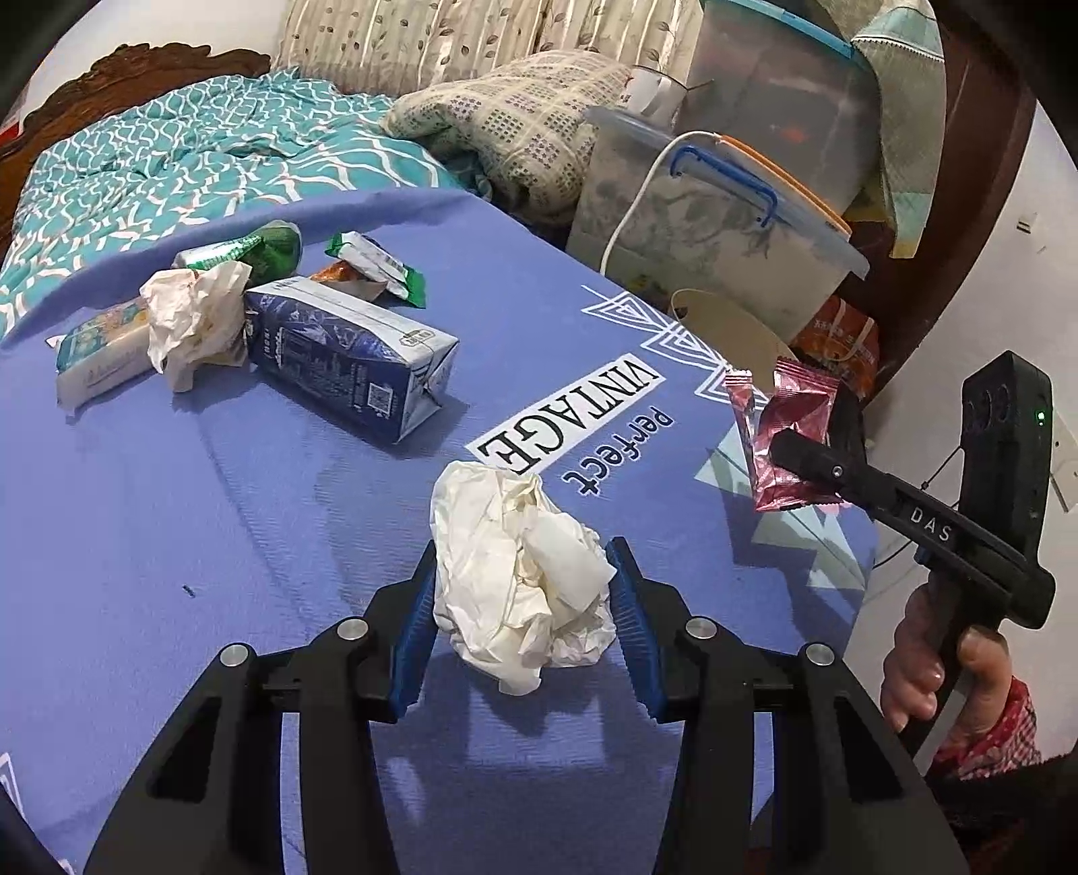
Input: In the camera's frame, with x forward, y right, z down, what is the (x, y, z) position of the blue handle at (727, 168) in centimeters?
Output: (38.2, 25.0, -35.5)
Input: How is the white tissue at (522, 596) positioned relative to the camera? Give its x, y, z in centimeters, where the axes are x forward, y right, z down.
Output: (9.5, -0.1, 3.5)
